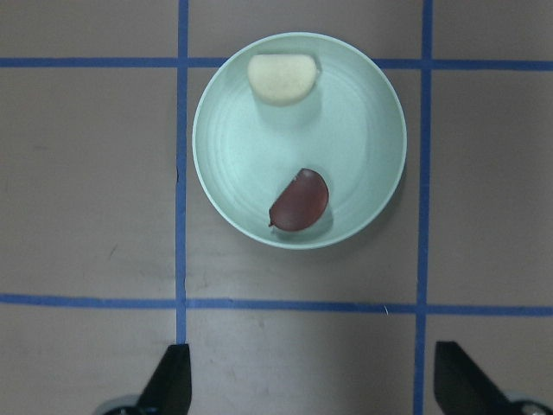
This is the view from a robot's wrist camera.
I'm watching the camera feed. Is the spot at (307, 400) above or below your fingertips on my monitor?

below

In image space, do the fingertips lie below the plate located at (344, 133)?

yes

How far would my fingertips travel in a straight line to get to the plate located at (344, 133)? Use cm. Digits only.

27.2

